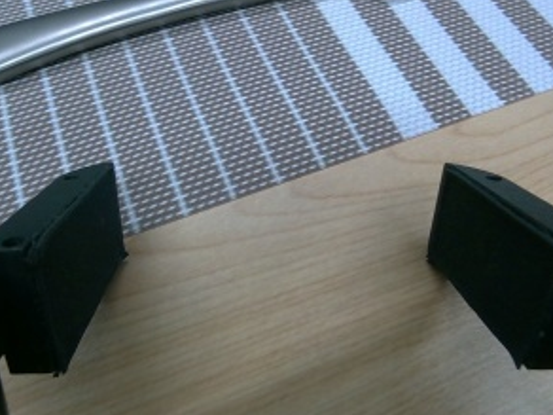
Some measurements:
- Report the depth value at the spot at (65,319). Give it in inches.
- It's roughly 2.7 inches from the lens.
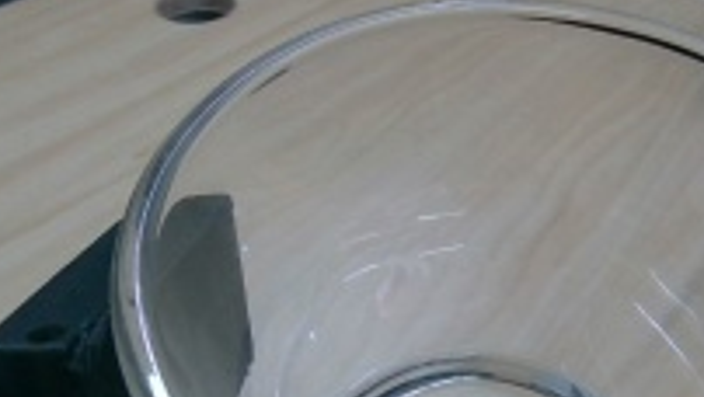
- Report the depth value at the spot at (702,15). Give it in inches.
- It's roughly 19.8 inches from the lens.
